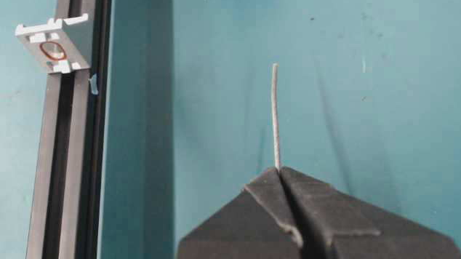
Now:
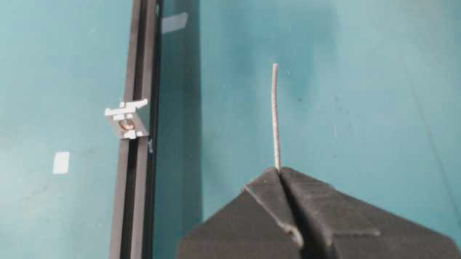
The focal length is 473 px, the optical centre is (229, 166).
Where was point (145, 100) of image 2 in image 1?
[85, 15]
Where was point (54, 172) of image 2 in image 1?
out of view
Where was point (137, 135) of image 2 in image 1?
[72, 68]
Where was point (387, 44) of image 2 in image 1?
out of view
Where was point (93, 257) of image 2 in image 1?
[18, 245]
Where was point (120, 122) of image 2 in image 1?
[41, 46]
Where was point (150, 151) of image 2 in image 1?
[94, 92]
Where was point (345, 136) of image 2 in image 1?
[377, 70]
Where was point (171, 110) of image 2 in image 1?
[131, 34]
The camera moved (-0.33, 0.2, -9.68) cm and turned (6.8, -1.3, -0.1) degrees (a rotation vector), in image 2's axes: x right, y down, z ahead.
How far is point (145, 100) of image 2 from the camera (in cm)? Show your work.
Same point in image 1: (85, 15)
Lens distortion: small
Without the rotation = (85, 15) rotated by (-6.8, 1.3, 0.1) degrees = (101, 75)
Parallax in x = 101 - 145 = -44 px
Pixels from centre = 101 - 229 = -128 px
Depth = (focal length × move right - pixels from centre × move ahead) / parallax = (473 × (-0.33) - (-128) × (-9.68)) / (-44) = (-156.09 - 1239.04) / (-44) = -1395.13 / (-44) = 31.7 cm
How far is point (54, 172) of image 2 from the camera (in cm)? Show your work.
Same point in image 1: out of view, so can't triangulate
Estimated depth ≈ 35.0 cm
